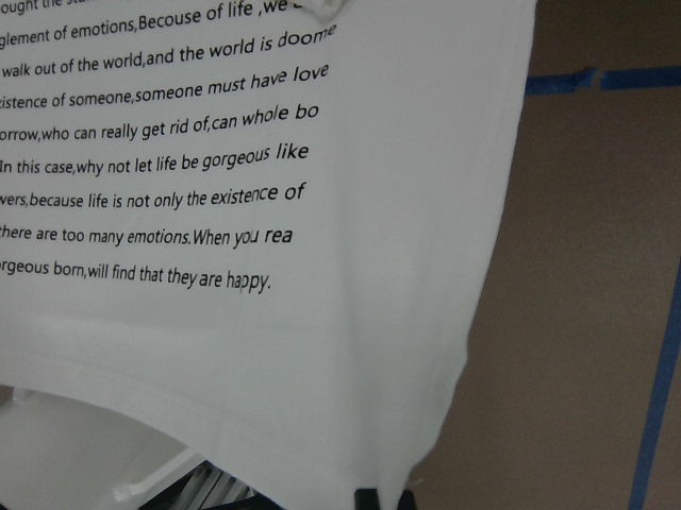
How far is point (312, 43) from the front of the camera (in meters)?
0.220

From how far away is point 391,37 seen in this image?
0.699 feet

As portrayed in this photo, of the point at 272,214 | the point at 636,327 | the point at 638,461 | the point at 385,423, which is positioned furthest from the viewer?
the point at 638,461

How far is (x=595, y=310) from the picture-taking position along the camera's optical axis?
0.307 metres

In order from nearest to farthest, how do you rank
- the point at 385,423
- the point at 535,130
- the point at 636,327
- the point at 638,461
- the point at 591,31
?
the point at 385,423 < the point at 591,31 < the point at 535,130 < the point at 636,327 < the point at 638,461

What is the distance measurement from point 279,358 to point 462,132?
0.124 metres

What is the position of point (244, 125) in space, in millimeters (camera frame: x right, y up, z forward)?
(-44, 58, 222)

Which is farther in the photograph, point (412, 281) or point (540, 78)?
point (540, 78)

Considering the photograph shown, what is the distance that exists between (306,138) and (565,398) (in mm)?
255

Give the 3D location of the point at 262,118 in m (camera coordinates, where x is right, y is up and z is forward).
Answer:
(-0.036, 0.061, 0.222)

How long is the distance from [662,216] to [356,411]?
20.7cm

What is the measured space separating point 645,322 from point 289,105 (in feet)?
0.812

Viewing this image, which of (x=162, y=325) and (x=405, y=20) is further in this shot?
(x=162, y=325)

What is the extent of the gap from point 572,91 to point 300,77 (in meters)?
0.151

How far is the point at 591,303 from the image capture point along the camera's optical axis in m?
0.307

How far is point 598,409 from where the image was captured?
33.1cm

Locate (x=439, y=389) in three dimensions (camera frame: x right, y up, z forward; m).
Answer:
(0.039, -0.055, 0.197)

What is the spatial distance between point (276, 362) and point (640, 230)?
0.720 ft

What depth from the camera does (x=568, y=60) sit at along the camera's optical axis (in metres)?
0.263

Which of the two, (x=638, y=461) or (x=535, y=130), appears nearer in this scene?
(x=535, y=130)

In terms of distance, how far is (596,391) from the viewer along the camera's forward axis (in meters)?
0.327

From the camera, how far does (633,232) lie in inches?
11.17

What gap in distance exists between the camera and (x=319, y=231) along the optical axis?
0.215m
